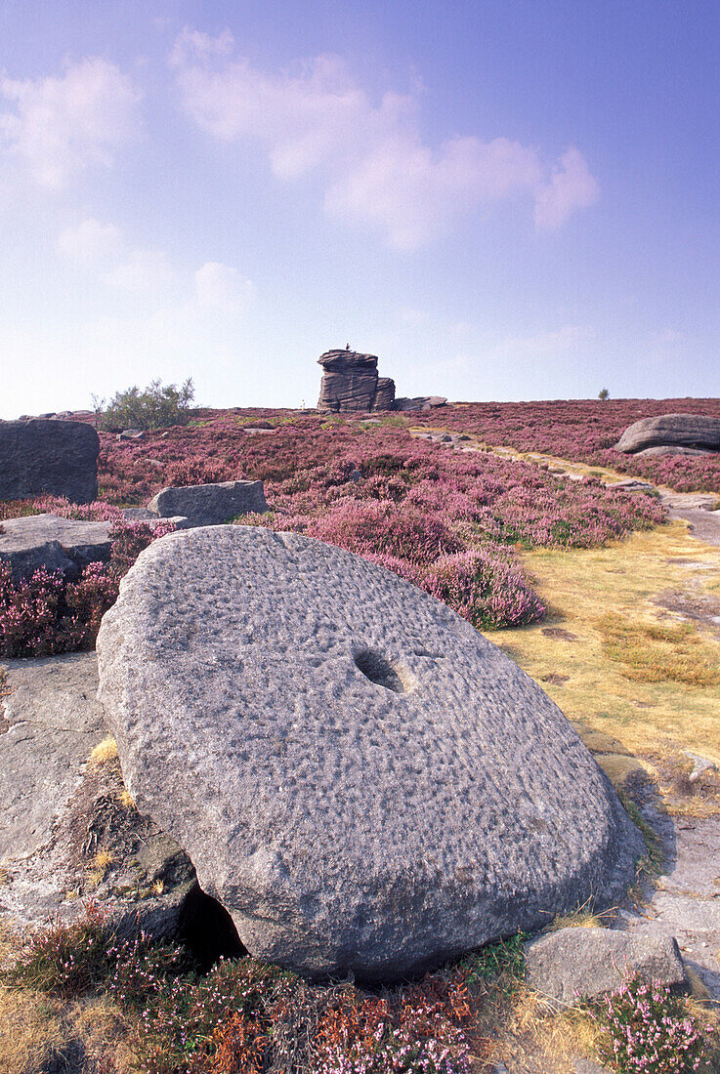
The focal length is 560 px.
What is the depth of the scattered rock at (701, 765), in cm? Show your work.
Edge pixels: (683, 751), (717, 769)
Physical size ≈ 28.0 cm
Apparent size = sqrt((717 - 683)^2 + (769 - 751)^2) = 38 px
Depth = focal length * physical size / apparent size = 560 * 28.0 / 38 = 412.6 cm
